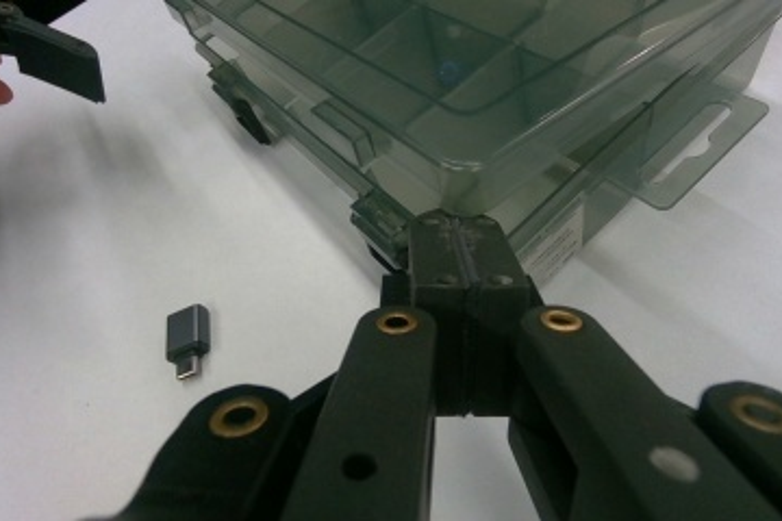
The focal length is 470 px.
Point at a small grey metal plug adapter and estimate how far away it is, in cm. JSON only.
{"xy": [187, 322], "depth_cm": 17.1}
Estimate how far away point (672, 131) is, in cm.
12.2
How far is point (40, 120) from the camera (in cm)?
30.6
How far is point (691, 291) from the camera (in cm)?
13.4
